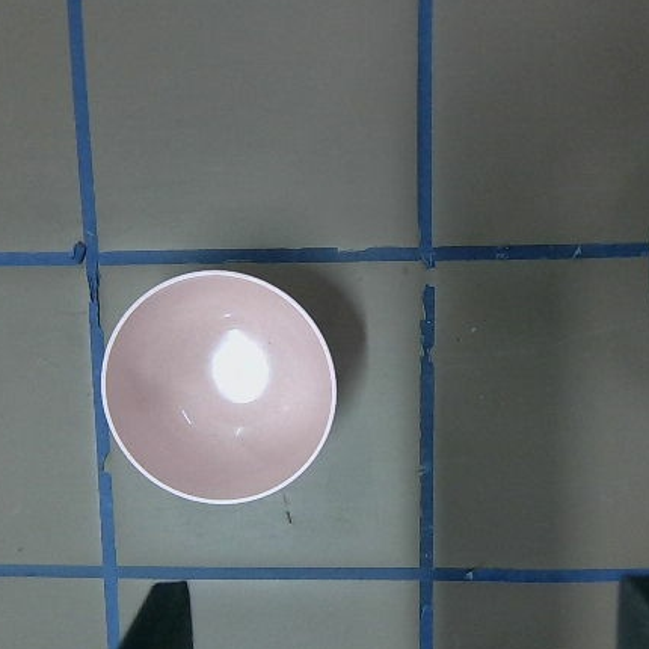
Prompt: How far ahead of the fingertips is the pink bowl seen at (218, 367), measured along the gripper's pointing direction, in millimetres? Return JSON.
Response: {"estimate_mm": 340}

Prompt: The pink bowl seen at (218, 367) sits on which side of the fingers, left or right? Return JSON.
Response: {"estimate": "left"}

